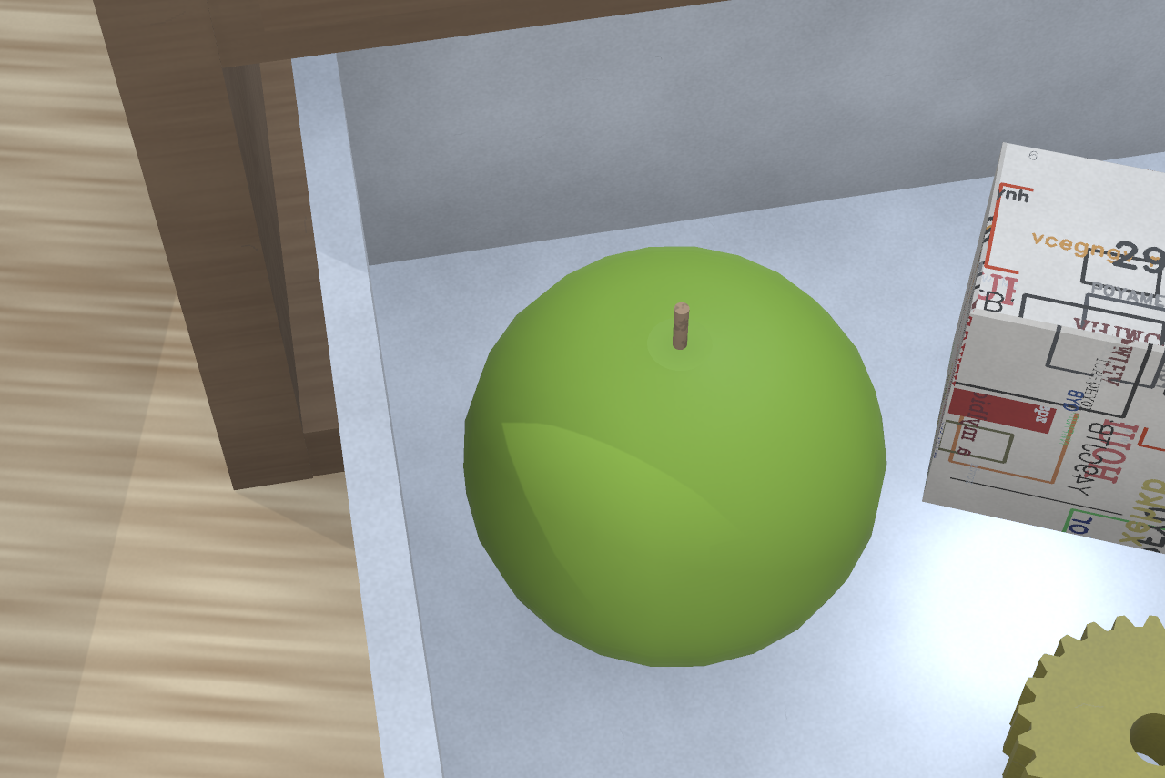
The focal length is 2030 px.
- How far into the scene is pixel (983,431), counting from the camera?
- 38.3 centimeters.
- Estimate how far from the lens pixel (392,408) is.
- 42.3 centimeters.
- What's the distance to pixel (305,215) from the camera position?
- 45.6 centimeters.
